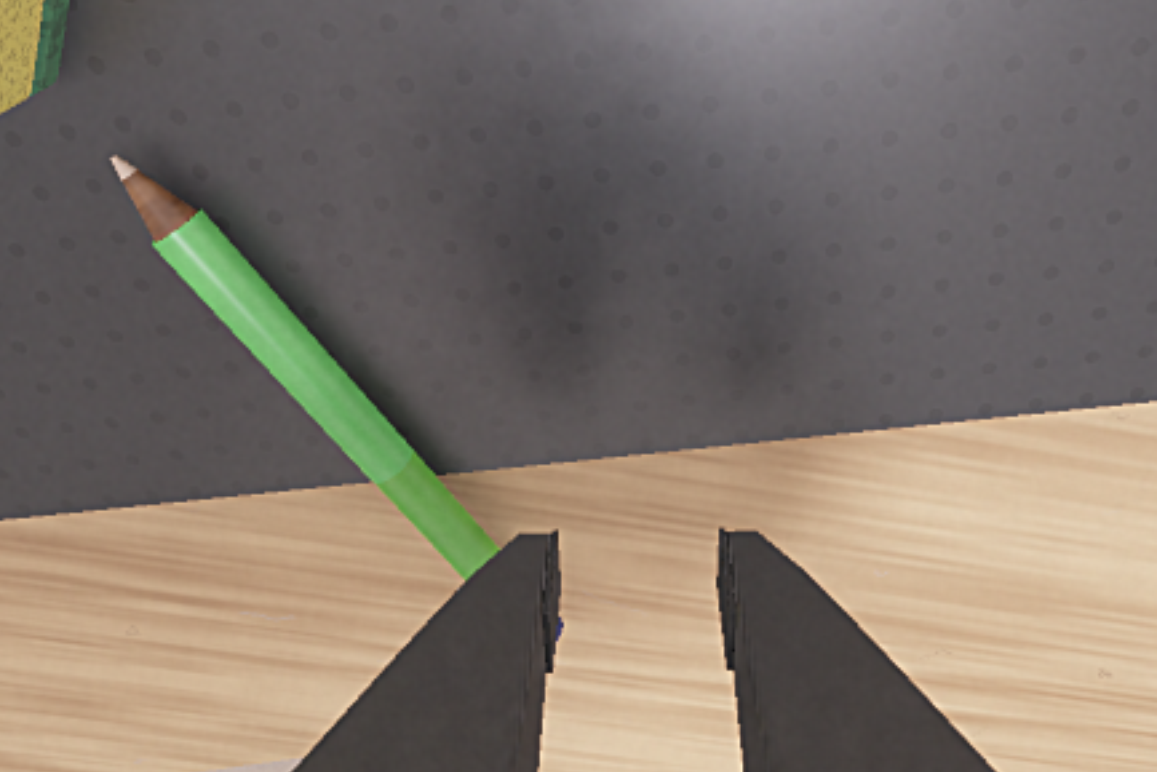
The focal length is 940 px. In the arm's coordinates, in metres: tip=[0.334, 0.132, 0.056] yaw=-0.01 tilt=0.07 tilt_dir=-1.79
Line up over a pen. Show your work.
Pen: at (305, 369)
Spot straight below the gripper: (639, 448)
Gap right in the picture ~ -0.054 m
Gap up in the picture ~ 0.023 m
Picture right, in the arm's axes = (cos(yaw), sin(yaw)) = (cos(-0.01), sin(-0.01)) = (1.000, -0.010)
Picture up, in the arm's axes = (-sin(yaw), cos(yaw)) = (0.010, 1.000)
Move = gap right * picture right + gap up * picture up = -0.054 * (1.000, -0.010) + 0.023 * (0.010, 1.000) = (-0.054, 0.024) m
Goal = tip + move = (0.334, 0.132) + (-0.054, 0.024) = (0.280, 0.156) m
Distance to move = sqrt((-0.054)**2 + 0.024**2) = 0.059 m
Already lined up (within 0.02 m)? 0.059 >= 0.02, so no
